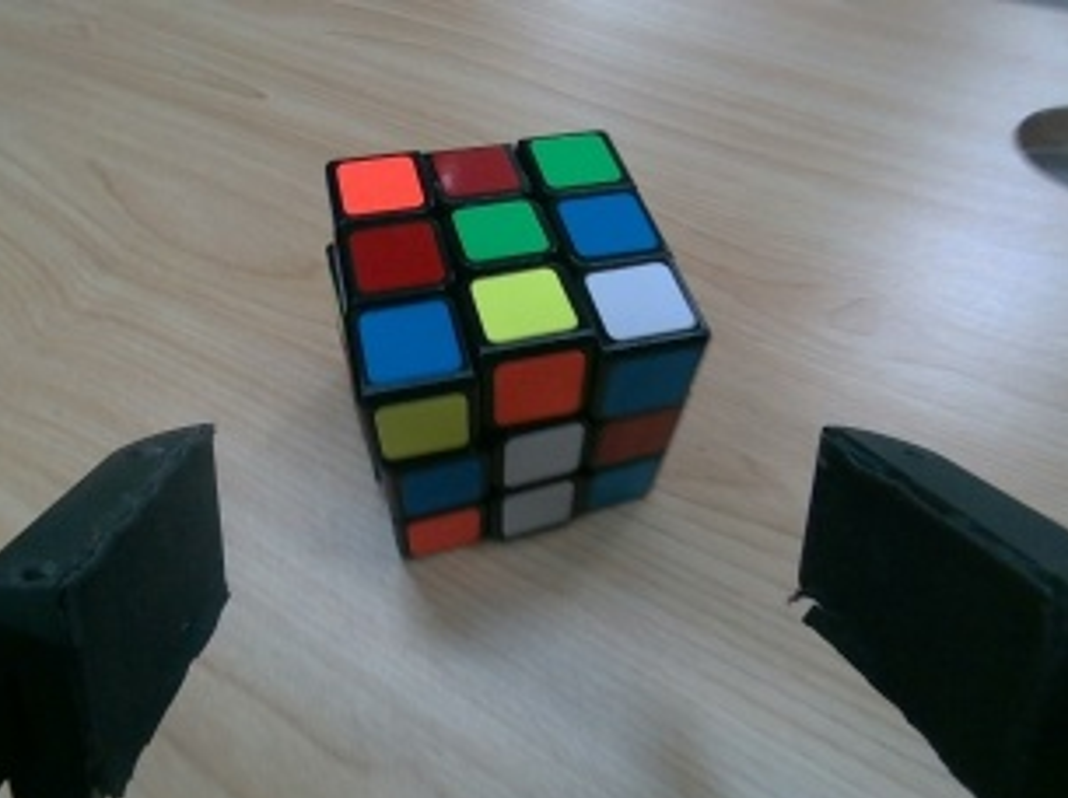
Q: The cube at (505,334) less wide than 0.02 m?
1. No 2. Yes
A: 1.
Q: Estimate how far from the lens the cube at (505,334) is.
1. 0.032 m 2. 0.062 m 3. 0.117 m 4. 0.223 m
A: 3.
